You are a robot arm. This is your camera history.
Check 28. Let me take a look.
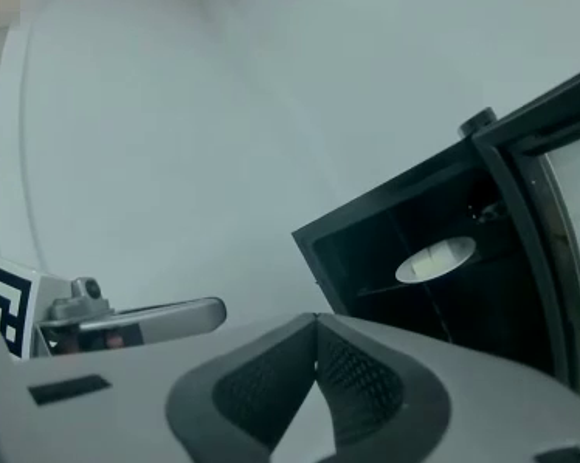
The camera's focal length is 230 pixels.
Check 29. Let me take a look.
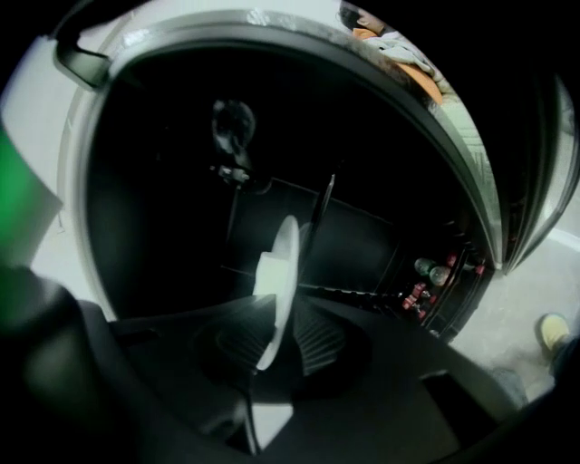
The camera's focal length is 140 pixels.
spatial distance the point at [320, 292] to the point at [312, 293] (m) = 0.032
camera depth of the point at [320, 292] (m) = 0.432
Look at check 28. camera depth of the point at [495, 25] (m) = 0.333
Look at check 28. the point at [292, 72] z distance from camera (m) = 0.833
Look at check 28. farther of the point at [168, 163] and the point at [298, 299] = point at [298, 299]
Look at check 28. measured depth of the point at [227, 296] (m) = 0.694
